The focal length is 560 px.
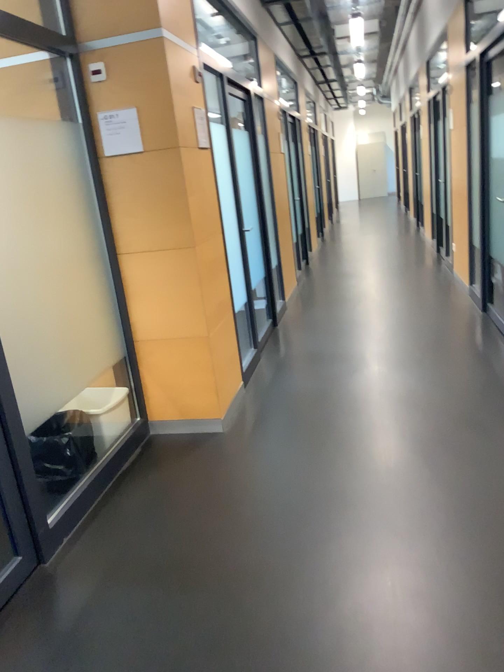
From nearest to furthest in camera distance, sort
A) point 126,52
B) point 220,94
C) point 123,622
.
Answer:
point 123,622
point 126,52
point 220,94

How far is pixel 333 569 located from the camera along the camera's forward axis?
79.8 inches

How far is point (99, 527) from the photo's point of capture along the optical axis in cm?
244

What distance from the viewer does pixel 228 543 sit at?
2.24m

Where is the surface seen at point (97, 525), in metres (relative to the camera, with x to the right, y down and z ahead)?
(-0.69, 0.84, 2.46)

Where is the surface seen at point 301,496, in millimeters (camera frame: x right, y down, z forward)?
(220, 729, 2508)

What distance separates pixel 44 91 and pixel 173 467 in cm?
204

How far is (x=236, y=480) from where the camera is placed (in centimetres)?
270

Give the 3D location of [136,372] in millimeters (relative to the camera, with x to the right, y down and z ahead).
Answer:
(-680, 226, 3254)

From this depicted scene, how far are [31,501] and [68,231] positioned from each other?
1426 millimetres

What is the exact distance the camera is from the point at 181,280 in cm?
298

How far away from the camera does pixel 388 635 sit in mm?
1722

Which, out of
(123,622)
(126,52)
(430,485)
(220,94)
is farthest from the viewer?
(220,94)

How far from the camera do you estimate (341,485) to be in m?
2.55

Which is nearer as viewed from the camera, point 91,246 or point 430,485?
point 430,485

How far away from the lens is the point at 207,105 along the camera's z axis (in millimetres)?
3498

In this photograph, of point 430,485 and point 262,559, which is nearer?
point 262,559

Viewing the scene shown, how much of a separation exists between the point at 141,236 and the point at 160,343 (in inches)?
23.8

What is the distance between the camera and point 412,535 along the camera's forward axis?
2.16 m

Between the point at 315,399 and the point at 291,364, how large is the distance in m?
0.67

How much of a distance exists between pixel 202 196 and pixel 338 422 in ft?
4.83

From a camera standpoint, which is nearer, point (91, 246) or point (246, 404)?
point (91, 246)

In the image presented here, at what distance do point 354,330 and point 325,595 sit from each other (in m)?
3.09
